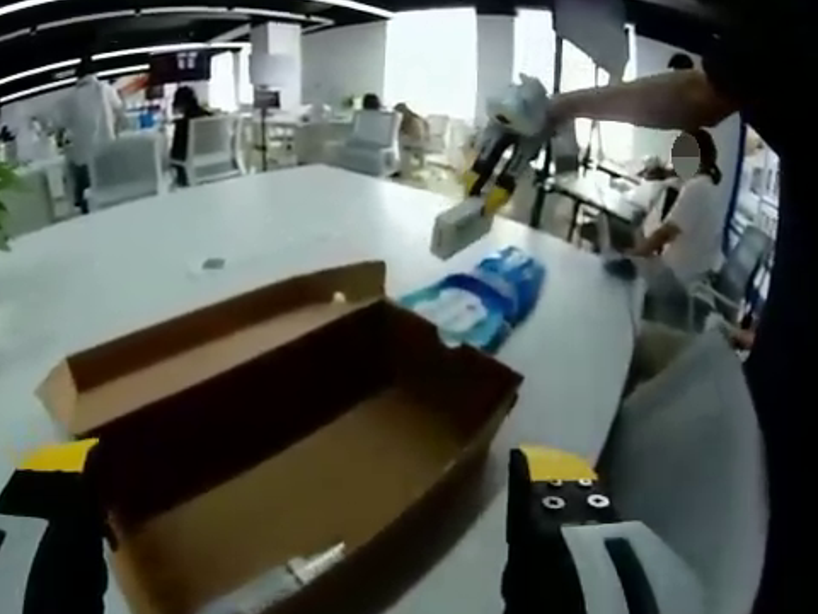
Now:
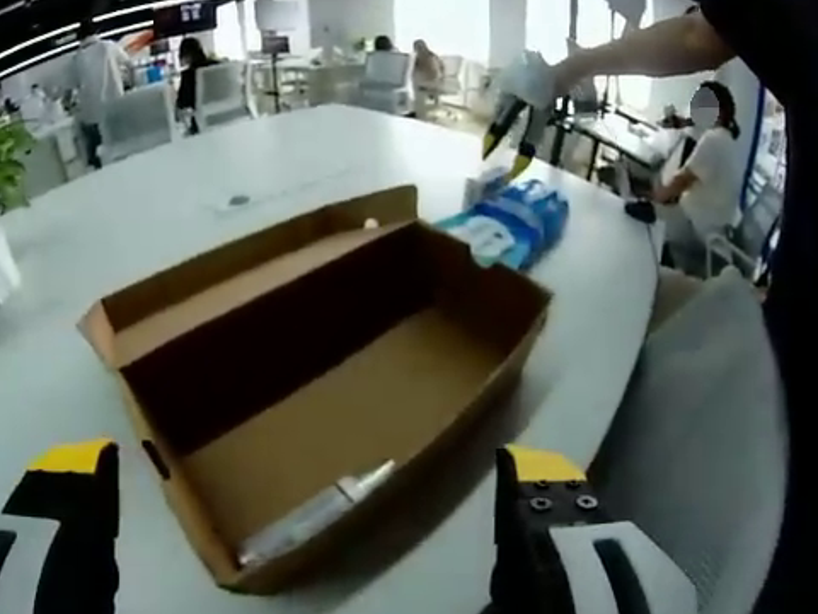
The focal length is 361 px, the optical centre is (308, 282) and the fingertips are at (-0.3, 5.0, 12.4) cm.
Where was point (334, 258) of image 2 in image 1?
[299, 335]
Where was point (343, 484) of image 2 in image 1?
[293, 564]
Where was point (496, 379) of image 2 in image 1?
[459, 463]
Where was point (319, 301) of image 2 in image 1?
[284, 377]
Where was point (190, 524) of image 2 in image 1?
[133, 597]
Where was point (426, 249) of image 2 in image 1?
[392, 328]
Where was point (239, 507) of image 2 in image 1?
[186, 580]
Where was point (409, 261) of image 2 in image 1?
[375, 339]
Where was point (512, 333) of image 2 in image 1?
[477, 415]
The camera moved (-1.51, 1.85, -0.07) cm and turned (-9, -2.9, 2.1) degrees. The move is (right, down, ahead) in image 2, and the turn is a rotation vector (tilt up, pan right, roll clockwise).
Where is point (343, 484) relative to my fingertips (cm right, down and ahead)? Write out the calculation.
Same point in image 1: (293, 564)
Lens distortion: too large to triangulate
Depth by eye ≈ 20.2 cm
Right of the camera ≈ 2.2 cm
Down from the camera ≈ 12.7 cm
From the fingertips = (right, down, depth) − fingertips = (2.2, 12.7, 20.2) − (-0.3, 5.0, 12.4) = (2.5, 7.7, 7.8) cm
If I closed now, would that point be between the fingertips? no
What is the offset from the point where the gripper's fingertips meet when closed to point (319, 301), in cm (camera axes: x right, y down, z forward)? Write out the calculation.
Same point in image 1: (284, 377)
Lens distortion: too large to triangulate
Depth by eye ≈ 29.6 cm
Right of the camera = (x − centre x) × depth / focal length = (319 − 308) × 29.6 / 361 = 0.9 cm
Down from the camera = (y − centre y) × depth / focal length = (301 − 282) × 29.6 / 361 = 1.6 cm
From the fingertips = (right, down, depth) − fingertips = (0.9, 1.6, 29.6) − (-0.3, 5.0, 12.4) = (1.2, -3.4, 17.2) cm
If I closed now, would that point be between the fingertips? no
